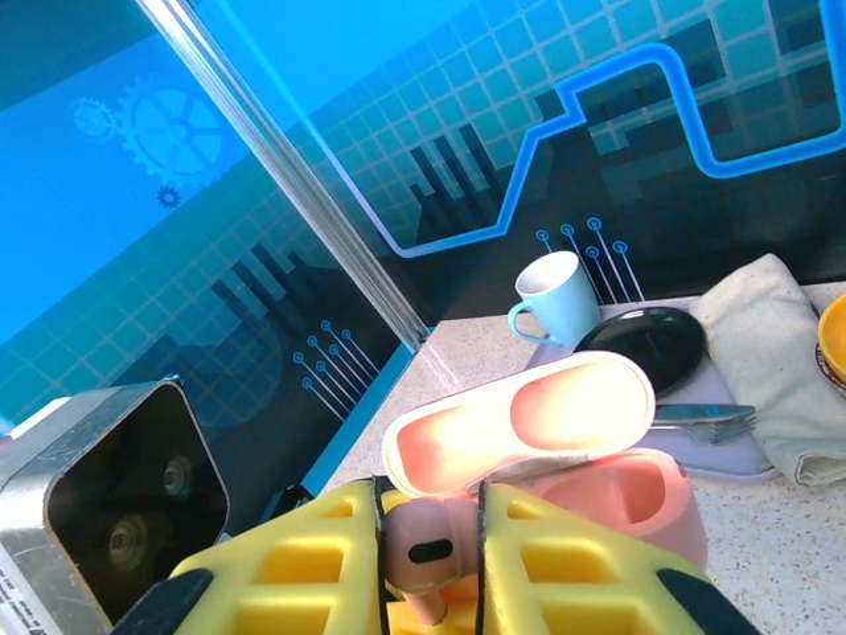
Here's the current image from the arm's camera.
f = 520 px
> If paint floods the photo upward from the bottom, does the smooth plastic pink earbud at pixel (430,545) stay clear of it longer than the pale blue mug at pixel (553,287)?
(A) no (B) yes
(A) no
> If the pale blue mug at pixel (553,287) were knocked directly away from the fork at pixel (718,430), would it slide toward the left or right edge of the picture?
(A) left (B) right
(A) left
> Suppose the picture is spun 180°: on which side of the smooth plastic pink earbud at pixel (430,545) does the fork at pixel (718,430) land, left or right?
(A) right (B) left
(B) left
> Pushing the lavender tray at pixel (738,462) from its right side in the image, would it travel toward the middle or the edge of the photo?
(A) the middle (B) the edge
(A) the middle
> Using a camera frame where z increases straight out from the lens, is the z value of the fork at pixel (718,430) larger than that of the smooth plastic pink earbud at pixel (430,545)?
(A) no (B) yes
(B) yes
